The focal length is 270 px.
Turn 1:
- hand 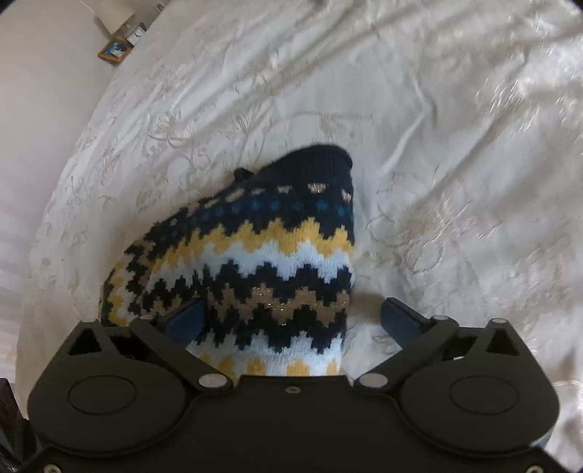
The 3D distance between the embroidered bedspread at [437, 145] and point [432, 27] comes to thirteen centimetres.
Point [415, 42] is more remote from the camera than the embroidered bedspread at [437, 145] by two centimetres.
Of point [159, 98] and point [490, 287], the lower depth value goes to point [490, 287].
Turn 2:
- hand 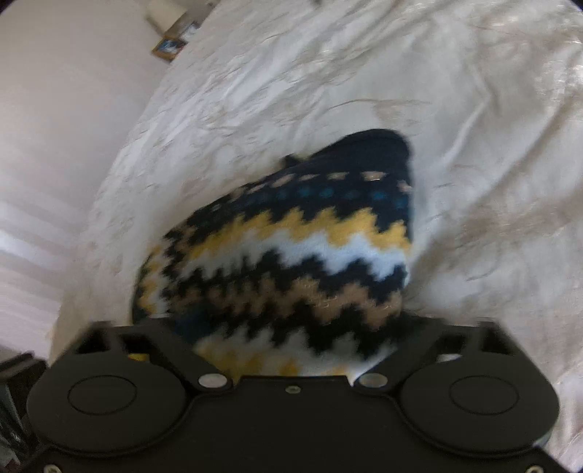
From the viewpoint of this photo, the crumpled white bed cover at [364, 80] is seventeen centimetres away.
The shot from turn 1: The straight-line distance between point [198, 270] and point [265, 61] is twenty-three centimetres.
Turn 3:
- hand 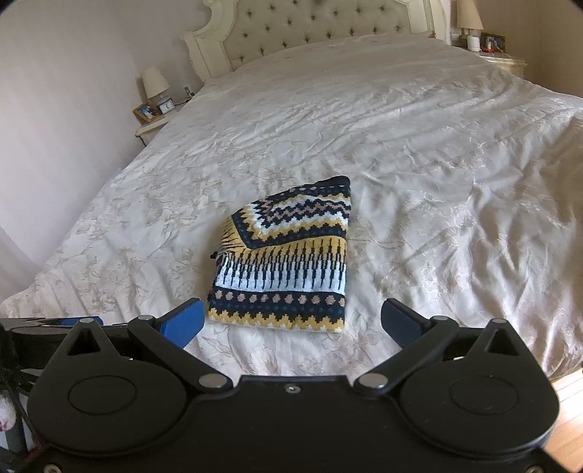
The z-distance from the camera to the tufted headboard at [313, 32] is one hundred thirty-five centimetres.
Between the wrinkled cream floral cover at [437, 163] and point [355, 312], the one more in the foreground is point [355, 312].
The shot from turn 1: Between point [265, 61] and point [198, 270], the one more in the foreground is point [198, 270].
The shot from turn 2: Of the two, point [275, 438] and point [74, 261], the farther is point [74, 261].
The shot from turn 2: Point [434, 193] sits twelve centimetres from the camera.
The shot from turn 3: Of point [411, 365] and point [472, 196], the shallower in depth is point [411, 365].
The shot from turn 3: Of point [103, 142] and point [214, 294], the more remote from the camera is point [103, 142].
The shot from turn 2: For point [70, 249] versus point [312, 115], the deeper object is point [70, 249].
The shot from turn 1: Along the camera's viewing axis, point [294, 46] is twenty-two centimetres out.
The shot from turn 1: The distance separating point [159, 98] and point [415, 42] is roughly thirty-six centimetres.
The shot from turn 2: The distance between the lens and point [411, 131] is thirteen centimetres.
